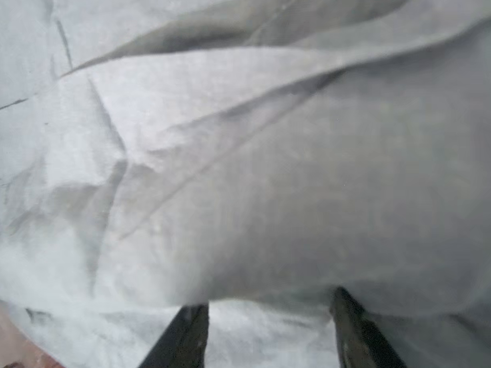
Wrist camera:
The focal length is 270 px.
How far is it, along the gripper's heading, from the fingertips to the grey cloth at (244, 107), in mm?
23 millimeters.

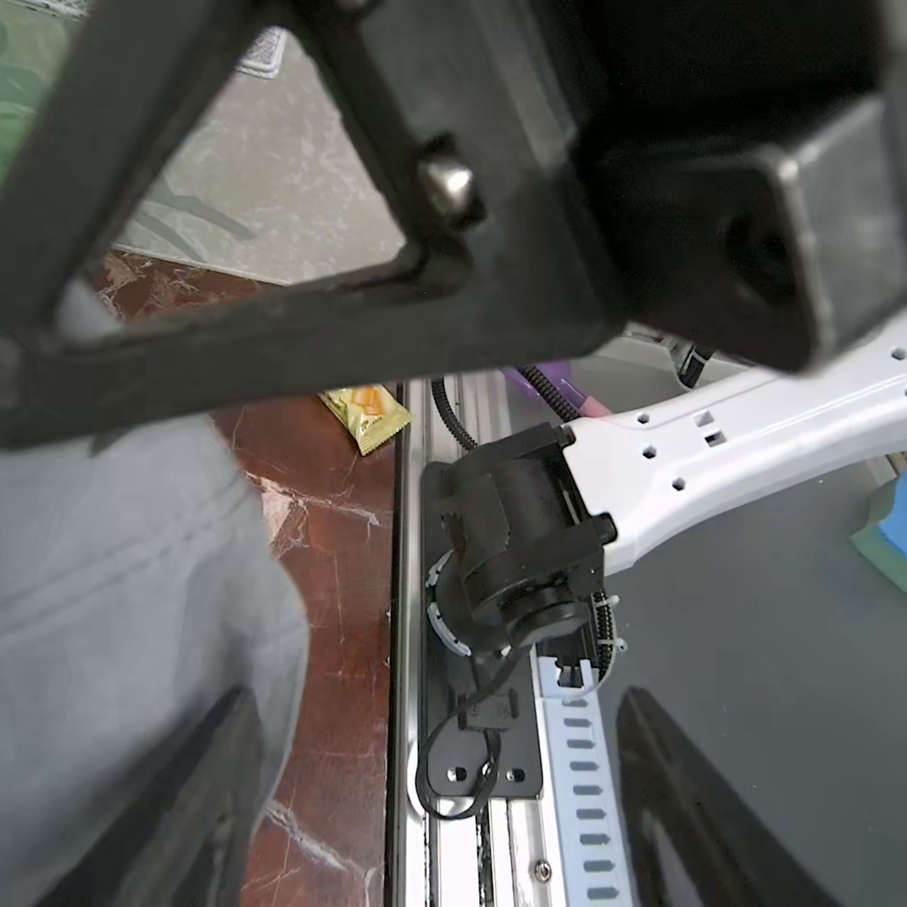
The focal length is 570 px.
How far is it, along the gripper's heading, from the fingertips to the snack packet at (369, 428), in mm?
315 millimeters.

